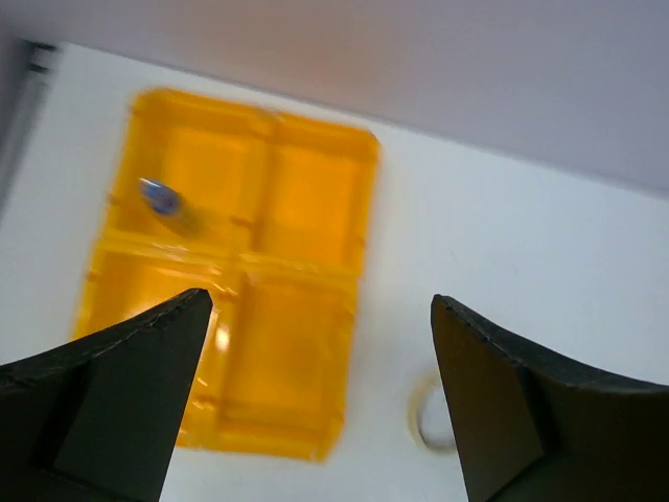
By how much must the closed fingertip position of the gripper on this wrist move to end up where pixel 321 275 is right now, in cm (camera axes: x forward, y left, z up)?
(23.5, 0.6, -0.3)

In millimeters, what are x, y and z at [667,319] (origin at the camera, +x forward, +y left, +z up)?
(523, -429, -83)

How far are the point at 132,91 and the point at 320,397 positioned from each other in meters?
0.40

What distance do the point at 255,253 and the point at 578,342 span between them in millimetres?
405

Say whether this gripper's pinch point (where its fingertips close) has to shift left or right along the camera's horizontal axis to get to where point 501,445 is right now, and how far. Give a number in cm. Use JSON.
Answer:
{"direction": "right", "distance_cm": 4.1}

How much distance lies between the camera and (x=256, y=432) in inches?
15.63

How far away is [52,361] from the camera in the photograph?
81mm

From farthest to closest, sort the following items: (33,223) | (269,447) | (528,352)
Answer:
(33,223), (269,447), (528,352)

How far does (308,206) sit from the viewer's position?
0.47 metres

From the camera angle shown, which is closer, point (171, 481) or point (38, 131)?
point (171, 481)

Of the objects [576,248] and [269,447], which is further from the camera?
[576,248]

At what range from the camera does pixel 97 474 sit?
0.270ft

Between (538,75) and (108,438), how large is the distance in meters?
0.43

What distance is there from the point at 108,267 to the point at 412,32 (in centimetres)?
33.8

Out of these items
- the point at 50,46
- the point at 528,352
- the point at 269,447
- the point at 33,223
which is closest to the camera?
the point at 528,352

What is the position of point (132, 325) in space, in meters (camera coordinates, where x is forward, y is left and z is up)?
(0.105, 0.052, -0.018)

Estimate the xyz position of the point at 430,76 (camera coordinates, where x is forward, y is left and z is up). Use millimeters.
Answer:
(407, -95, 177)

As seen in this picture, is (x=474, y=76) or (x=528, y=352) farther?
(x=474, y=76)

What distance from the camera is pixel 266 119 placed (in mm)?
428

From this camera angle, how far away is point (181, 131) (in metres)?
0.46

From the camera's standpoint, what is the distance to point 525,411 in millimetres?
75

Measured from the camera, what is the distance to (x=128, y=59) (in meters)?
0.47

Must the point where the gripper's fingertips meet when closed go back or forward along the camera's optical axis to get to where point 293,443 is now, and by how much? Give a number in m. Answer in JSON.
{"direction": "forward", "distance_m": 0.235}

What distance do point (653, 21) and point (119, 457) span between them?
416 mm

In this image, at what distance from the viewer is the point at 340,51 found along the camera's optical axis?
1.296 feet

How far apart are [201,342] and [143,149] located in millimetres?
317

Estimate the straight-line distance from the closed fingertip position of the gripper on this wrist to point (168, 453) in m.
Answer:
0.07
